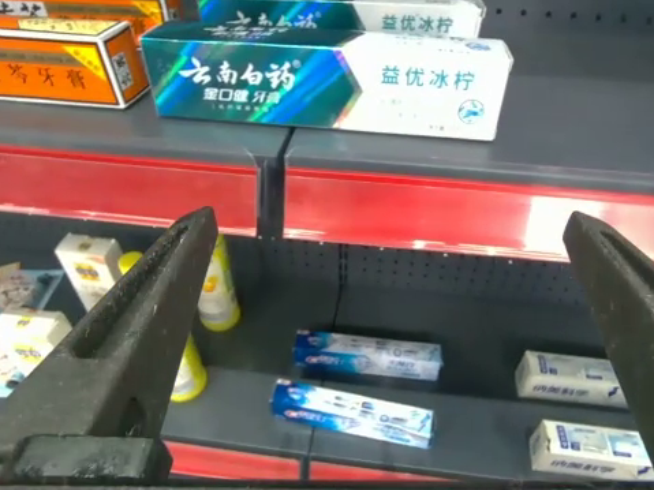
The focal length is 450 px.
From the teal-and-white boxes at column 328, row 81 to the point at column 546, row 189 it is 0.14m.
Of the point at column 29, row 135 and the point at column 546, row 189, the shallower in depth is the point at column 546, row 189.
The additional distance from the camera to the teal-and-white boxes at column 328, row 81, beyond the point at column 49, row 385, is 0.18m.
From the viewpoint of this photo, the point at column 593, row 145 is 0.26m away.
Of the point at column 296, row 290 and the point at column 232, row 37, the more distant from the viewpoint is the point at column 296, row 290.
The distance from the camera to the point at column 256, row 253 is 0.74m.
